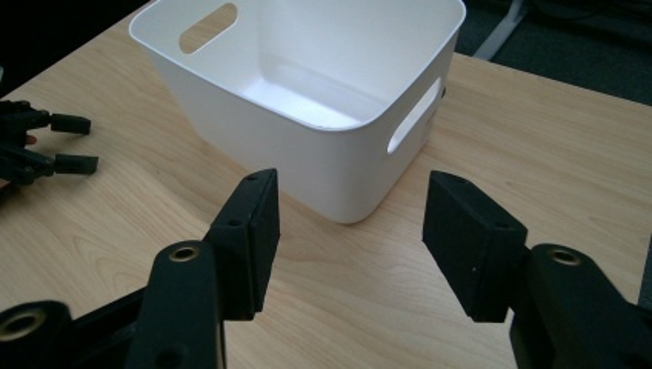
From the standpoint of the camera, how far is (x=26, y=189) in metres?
0.399

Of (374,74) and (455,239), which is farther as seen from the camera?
(374,74)

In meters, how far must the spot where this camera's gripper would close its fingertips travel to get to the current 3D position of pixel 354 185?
0.145

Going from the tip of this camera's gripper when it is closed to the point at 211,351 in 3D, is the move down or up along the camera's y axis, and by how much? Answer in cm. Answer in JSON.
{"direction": "down", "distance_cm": 1.7}

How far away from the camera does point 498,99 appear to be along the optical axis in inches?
15.55

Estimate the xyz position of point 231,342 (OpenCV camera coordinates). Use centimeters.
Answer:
(-7.9, 13.3, 28.1)

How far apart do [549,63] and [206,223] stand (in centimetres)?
146.8

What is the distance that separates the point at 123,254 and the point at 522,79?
495mm

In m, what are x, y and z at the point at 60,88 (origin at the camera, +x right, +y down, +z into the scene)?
(-0.401, -0.145, 0.503)

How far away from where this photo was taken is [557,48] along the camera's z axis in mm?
1337

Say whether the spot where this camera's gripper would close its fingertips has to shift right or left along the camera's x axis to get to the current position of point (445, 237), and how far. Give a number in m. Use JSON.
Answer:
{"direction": "right", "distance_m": 0.024}

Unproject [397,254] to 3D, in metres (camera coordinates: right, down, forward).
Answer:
(0.066, 0.064, 0.305)

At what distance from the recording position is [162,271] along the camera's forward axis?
0.206 ft

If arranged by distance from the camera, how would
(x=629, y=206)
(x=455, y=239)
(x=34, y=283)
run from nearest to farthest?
1. (x=455, y=239)
2. (x=629, y=206)
3. (x=34, y=283)

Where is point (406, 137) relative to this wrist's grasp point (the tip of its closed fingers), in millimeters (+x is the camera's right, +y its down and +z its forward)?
(59, -45, 167)

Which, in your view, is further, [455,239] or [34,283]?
[34,283]

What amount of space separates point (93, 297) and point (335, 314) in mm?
233

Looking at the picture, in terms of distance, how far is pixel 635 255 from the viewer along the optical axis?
0.284 metres

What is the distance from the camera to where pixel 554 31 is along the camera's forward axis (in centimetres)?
138.9

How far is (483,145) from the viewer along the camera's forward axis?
0.361 metres

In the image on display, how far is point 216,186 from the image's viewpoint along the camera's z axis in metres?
0.370

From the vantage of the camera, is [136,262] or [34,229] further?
[34,229]

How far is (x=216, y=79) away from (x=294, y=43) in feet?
0.357

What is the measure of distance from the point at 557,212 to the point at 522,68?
1226 mm

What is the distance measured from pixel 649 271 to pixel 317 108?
0.357 metres

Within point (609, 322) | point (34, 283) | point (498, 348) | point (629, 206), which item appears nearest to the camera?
point (609, 322)

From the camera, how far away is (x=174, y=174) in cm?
38.7
